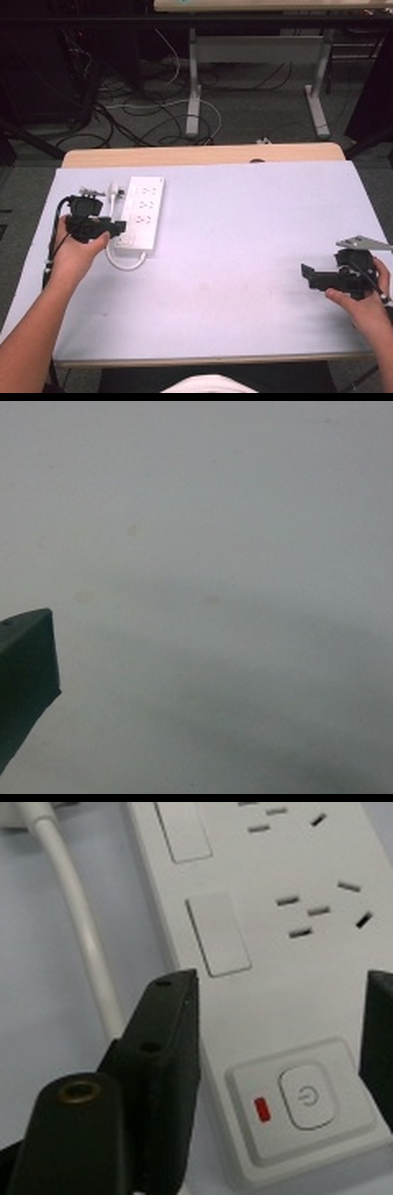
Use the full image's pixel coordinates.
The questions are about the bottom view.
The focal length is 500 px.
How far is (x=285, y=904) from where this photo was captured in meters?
0.169

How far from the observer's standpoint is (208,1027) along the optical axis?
151 mm

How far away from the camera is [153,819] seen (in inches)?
7.15

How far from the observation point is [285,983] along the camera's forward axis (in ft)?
0.518

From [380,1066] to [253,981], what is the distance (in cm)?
6.6

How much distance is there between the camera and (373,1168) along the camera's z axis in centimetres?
15.9

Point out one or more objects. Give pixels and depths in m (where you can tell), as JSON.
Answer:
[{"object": "cord", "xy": [86, 939]}, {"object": "power strip", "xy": [267, 904], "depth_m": 0.169}]

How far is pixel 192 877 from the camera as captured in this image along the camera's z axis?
6.79 inches

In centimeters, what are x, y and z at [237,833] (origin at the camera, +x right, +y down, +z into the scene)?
(1.5, -5.9, 18.0)

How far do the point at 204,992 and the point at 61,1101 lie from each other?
0.087 metres

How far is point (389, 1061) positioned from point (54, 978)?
12.6 centimetres

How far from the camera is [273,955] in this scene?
0.529ft

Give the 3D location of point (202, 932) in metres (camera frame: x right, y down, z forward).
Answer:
(0.002, -0.021, 0.163)

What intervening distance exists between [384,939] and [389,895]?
0.060 ft

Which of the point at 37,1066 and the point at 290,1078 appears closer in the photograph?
the point at 290,1078

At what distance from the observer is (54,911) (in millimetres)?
194

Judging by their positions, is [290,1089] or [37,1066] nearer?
[290,1089]

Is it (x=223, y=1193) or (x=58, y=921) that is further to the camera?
(x=58, y=921)
